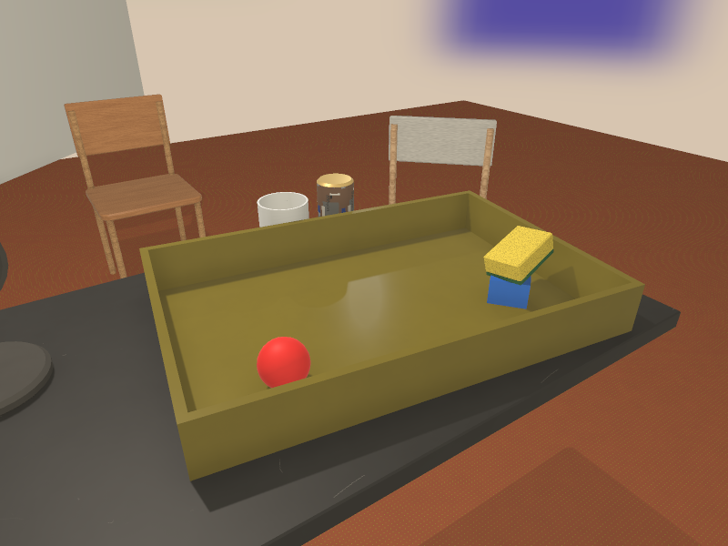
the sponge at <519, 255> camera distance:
758 mm
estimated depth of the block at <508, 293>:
778 mm
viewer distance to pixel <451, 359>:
601 mm
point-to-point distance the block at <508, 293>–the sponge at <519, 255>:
60 mm
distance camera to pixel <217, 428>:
501 mm
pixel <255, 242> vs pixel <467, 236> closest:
Pixel <255, 242>
